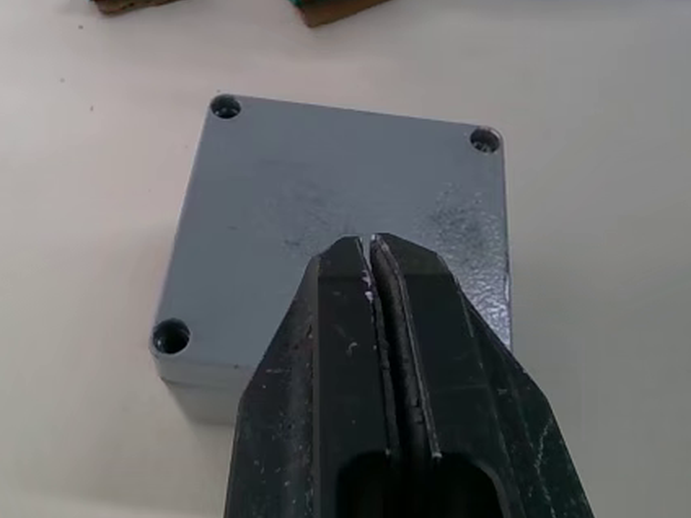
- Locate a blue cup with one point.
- I can't tell, because I don't see any blue cup.
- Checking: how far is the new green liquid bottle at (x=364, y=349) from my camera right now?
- The camera can't see the new green liquid bottle from here.
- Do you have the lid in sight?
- yes
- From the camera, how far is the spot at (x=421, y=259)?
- Around 8.2 centimeters.
